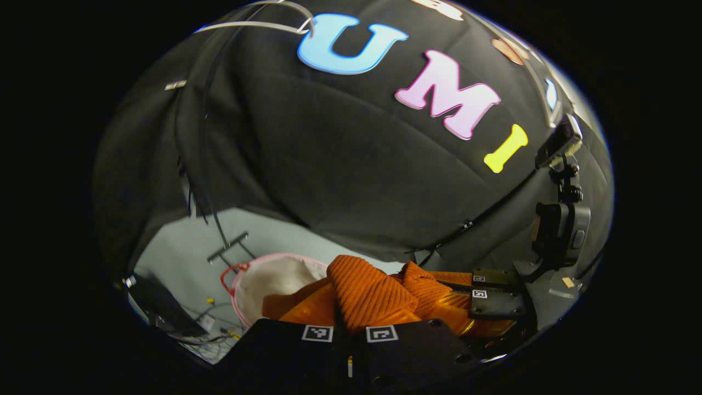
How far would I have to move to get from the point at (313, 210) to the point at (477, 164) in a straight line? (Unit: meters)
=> 0.751 metres
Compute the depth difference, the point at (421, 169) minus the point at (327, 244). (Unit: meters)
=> -0.381 metres
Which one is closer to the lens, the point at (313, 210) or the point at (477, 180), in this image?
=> The point at (477, 180)
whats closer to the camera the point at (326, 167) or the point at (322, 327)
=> The point at (322, 327)
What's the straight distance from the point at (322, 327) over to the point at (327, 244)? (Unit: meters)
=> 0.952 metres
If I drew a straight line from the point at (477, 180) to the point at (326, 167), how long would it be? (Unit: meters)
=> 0.617 metres
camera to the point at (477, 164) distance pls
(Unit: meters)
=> 0.539 metres
